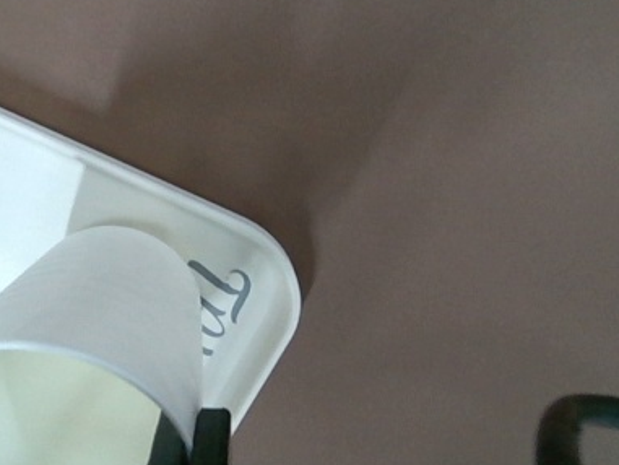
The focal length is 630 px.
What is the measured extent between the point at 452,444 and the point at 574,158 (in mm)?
121

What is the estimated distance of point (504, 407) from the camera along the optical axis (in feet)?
0.818

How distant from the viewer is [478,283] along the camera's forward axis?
22.6 centimetres

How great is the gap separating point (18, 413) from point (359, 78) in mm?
139

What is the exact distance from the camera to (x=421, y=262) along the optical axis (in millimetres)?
223

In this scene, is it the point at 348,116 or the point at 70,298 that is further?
the point at 348,116

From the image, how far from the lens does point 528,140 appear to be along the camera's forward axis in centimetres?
20.4

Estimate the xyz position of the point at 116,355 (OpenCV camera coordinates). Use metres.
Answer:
(-0.041, 0.026, 0.130)

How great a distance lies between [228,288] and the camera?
0.221 metres

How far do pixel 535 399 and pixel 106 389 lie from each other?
0.518ft

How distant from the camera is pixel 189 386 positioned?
0.149m

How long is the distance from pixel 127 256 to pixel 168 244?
0.116 ft

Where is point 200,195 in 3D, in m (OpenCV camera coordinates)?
(-0.037, -0.012, 0.211)

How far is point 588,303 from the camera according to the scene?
0.230m

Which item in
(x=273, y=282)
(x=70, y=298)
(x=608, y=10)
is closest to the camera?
(x=70, y=298)

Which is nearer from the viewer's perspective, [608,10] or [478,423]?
[608,10]

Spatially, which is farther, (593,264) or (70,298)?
(593,264)

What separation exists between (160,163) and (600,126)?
13.9 centimetres

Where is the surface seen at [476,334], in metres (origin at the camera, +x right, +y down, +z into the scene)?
(0.059, 0.036, 0.235)

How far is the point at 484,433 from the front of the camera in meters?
0.255

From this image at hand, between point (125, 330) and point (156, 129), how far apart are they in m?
0.083

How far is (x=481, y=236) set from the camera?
21.8 centimetres

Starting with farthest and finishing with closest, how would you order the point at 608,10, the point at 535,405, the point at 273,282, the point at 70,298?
1. the point at 535,405
2. the point at 273,282
3. the point at 608,10
4. the point at 70,298
